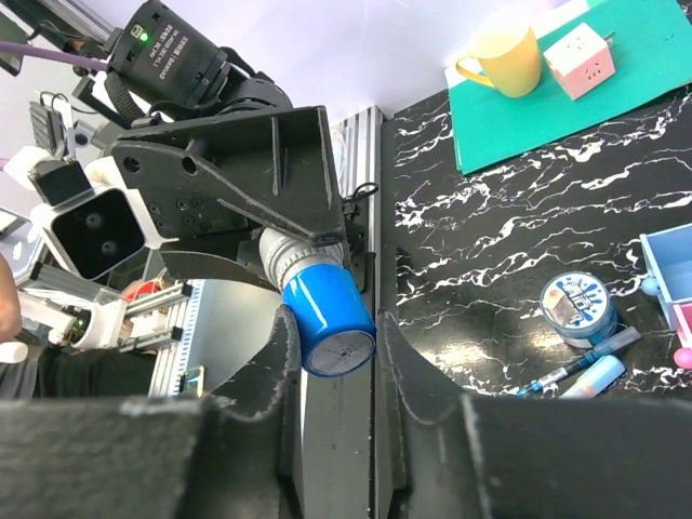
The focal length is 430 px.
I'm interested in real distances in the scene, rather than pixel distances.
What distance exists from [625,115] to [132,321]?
113.1cm

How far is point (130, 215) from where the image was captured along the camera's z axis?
0.778 feet

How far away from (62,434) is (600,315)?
1.504 ft

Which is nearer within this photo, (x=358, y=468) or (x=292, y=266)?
(x=292, y=266)

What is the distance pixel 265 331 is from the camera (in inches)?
30.76

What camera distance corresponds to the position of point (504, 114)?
65.3 cm

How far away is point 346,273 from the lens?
15.4 cm

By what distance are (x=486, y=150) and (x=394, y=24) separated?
271mm

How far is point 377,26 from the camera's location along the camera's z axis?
0.707 meters

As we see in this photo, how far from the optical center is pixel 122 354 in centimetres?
100.3

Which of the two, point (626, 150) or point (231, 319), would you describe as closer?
point (626, 150)

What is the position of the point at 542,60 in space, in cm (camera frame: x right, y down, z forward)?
(29.2, -31.1, 63.8)

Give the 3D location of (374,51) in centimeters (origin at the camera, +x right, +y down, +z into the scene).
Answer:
(4.3, -37.8, 74.9)

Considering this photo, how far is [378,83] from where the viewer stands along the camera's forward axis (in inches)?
32.04

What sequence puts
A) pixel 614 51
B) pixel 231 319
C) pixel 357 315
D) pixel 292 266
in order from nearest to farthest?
pixel 357 315, pixel 292 266, pixel 614 51, pixel 231 319

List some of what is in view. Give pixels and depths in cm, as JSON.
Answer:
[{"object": "blue cap", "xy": [323, 314], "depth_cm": 13.2}]

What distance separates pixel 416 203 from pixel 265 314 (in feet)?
1.139

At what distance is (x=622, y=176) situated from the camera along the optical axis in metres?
0.514
